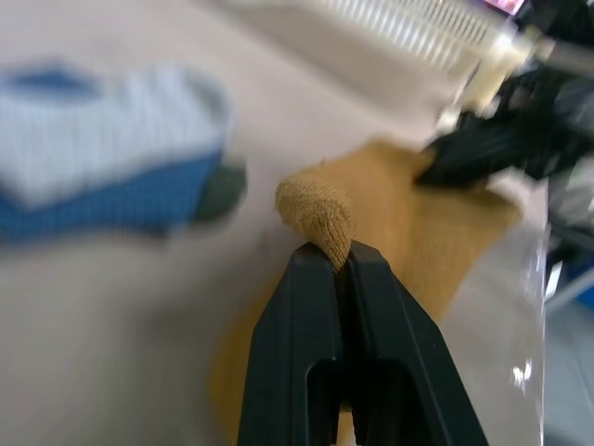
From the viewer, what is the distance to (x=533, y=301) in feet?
0.903

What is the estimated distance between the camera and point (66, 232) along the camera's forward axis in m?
0.172

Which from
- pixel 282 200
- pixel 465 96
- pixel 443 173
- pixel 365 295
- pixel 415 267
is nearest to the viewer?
pixel 365 295

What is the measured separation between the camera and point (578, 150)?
8.10 inches

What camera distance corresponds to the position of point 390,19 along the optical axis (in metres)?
0.589

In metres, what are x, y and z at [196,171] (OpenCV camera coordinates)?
(-0.061, -0.033, 0.217)

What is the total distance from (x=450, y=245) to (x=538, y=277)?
184 millimetres

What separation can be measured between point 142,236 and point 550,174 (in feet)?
0.774

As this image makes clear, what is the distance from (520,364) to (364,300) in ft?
0.692

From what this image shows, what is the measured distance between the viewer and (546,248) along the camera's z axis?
13.55 inches

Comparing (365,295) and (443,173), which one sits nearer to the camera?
(365,295)

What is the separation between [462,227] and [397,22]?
52.5 cm

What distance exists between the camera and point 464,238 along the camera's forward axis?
7.11 inches

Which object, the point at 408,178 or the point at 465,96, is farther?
the point at 465,96

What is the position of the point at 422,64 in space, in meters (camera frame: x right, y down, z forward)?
(0.188, -0.248, 0.555)

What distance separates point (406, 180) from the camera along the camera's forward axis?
0.630 ft

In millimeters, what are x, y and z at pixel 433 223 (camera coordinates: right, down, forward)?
(67, -2, 183)

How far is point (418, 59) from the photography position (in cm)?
55.8

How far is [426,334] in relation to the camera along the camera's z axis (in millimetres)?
64

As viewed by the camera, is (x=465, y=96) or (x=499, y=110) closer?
(x=499, y=110)

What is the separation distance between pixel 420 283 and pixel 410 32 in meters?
0.557

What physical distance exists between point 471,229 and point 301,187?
12.8 centimetres

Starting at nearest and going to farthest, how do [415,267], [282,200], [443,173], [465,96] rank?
1. [282,200]
2. [415,267]
3. [443,173]
4. [465,96]
